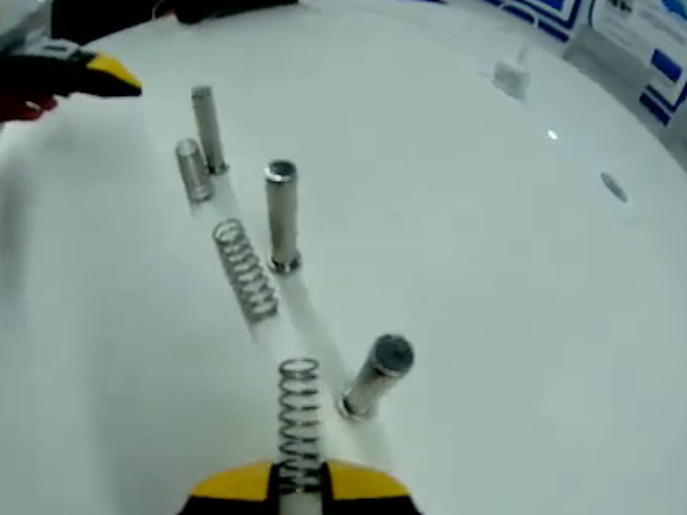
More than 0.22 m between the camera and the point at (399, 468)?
No

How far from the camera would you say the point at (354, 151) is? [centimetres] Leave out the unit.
22.8

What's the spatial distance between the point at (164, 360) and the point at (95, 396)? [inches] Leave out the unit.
1.5

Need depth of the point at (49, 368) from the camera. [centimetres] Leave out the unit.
11.5

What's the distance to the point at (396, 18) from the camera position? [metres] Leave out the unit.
0.514

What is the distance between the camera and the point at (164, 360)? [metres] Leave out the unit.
0.129

